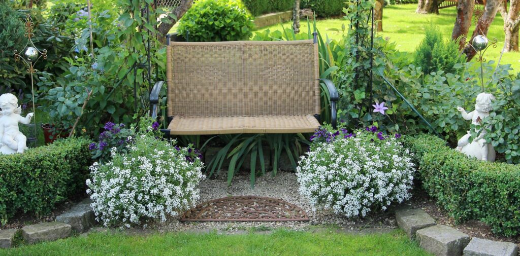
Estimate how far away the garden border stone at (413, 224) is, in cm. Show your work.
Opposite edges: (398, 227), (426, 212)
Physical span ≈ 19.7 cm
Apparent span = sqrt((426 - 398)^2 + (227 - 212)^2) = 32 px
Focal length ≈ 540 px
Depth = focal length * physical span / apparent span = 540 * 19.7 / 32 = 332.4 cm
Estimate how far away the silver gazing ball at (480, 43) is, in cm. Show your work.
Opposite edges: (471, 43), (488, 43)
Physical span ≈ 11.8 cm
Apparent span = 488 - 471 = 17 px
Depth = focal length * physical span / apparent span = 540 * 11.8 / 17 = 374.8 cm
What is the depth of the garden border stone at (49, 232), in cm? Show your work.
Opposite edges: (22, 235), (71, 228)
Physical span ≈ 30.5 cm
Apparent span = sqrt((71 - 22)^2 + (235 - 228)^2) = 49 px
Depth = focal length * physical span / apparent span = 540 * 30.5 / 49 = 336.1 cm
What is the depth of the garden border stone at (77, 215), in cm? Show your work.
Opposite edges: (56, 221), (90, 200)
Physical span ≈ 25.9 cm
Apparent span = sqrt((90 - 56)^2 + (221 - 200)^2) = 40 px
Depth = focal length * physical span / apparent span = 540 * 25.9 / 40 = 349.6 cm
